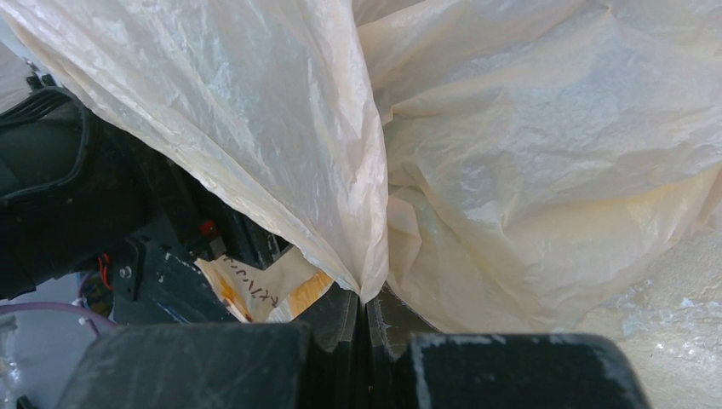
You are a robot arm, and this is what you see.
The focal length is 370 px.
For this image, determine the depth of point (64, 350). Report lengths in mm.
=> 557 mm
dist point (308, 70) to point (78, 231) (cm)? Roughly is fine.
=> 11 cm
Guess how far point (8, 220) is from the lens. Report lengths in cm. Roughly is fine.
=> 12 cm
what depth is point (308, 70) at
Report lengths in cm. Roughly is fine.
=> 12 cm
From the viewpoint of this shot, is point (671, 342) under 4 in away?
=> no
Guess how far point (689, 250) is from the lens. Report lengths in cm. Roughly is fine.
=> 17 cm
